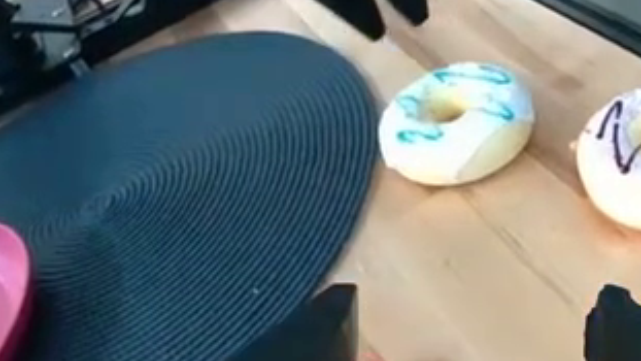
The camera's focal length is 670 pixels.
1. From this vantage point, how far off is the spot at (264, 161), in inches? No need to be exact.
17
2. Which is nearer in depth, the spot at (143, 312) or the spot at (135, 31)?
spot at (143, 312)
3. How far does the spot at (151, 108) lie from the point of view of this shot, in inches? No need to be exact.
21
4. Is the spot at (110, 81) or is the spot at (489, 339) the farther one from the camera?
spot at (110, 81)
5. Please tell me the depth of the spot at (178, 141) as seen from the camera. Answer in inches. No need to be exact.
19
